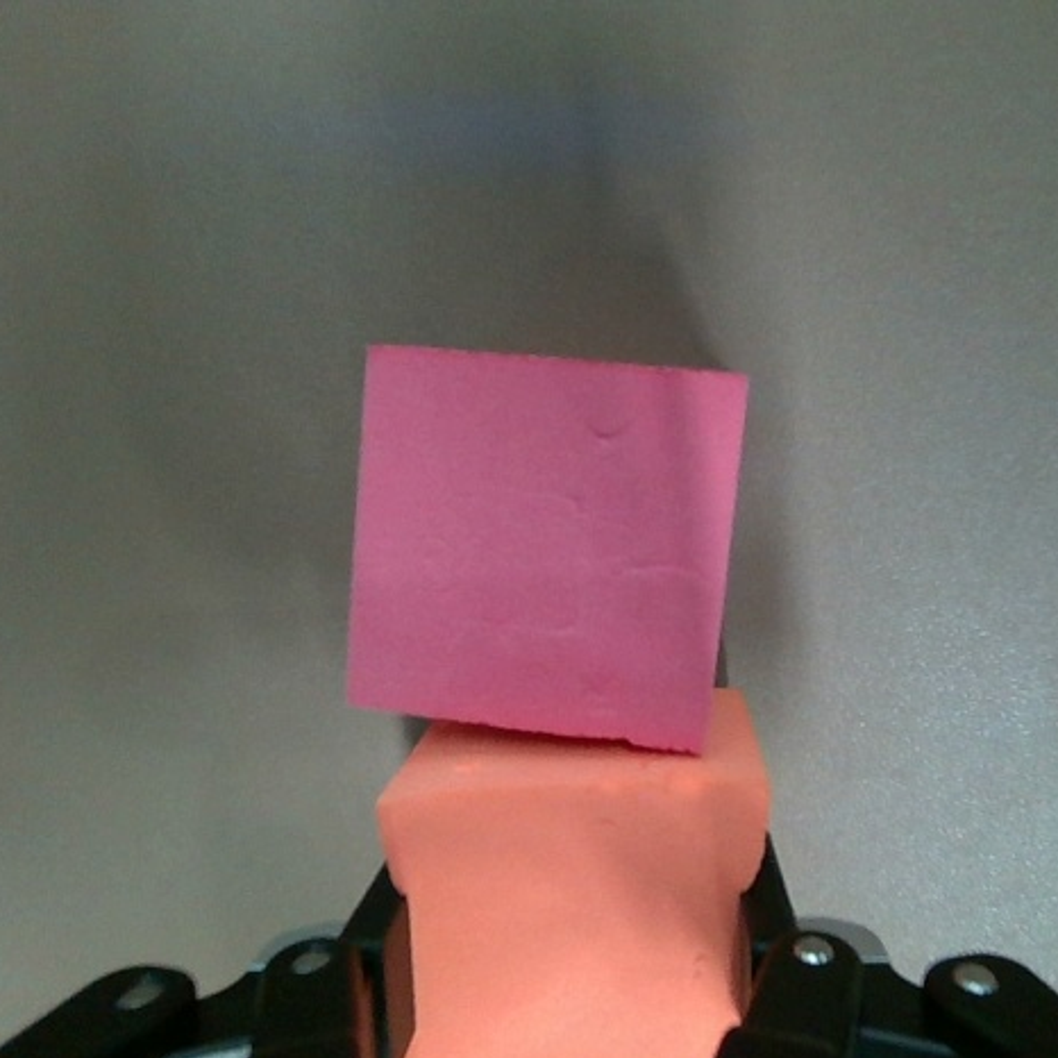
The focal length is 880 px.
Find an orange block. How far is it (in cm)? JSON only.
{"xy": [571, 872], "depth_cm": 13.6}
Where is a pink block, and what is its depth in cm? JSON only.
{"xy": [543, 509], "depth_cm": 13.3}
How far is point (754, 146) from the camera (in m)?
0.183
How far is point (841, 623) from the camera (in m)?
0.192
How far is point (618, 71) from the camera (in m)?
0.185
